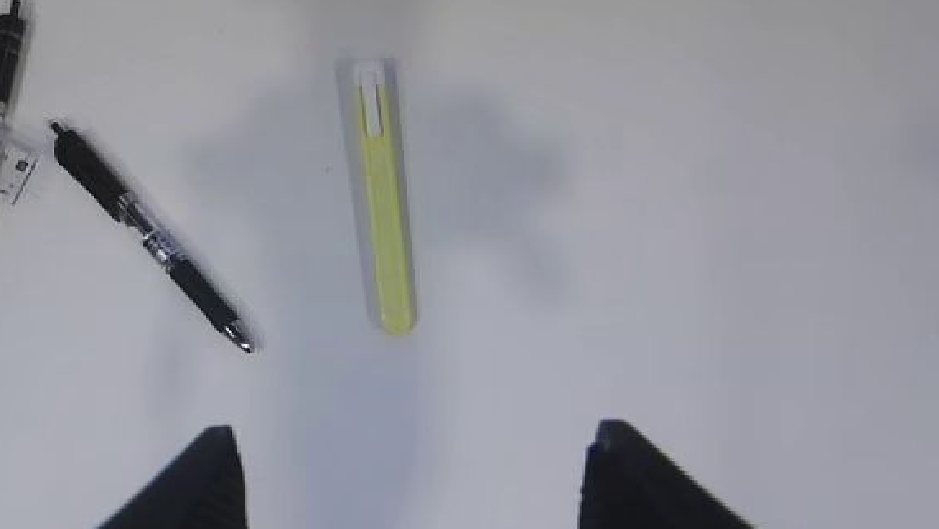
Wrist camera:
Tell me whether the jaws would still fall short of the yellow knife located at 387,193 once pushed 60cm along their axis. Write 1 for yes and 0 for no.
0
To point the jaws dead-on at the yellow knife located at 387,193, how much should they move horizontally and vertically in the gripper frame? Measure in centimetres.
0.4cm left and 4.7cm down.
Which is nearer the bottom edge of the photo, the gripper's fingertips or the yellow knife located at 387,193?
The gripper's fingertips.
